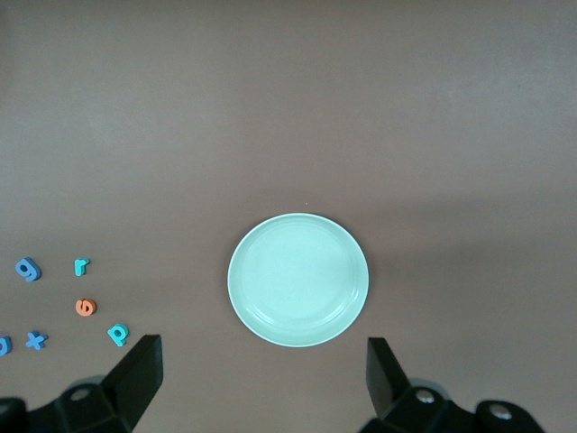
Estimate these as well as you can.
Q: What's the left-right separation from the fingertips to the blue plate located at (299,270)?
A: Right 0.027 m.
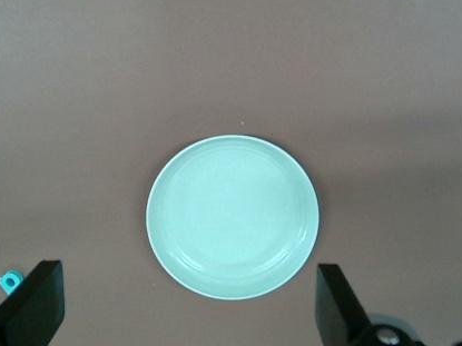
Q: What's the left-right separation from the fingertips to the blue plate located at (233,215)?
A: Right 0.027 m.
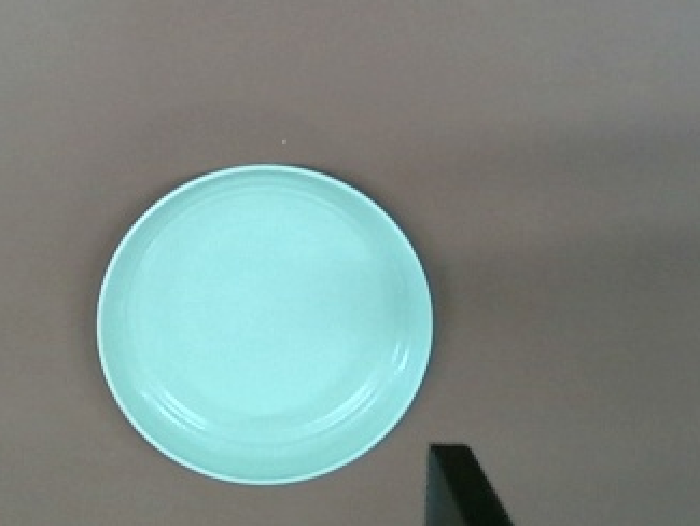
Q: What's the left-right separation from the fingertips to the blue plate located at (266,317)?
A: Right 0.027 m.
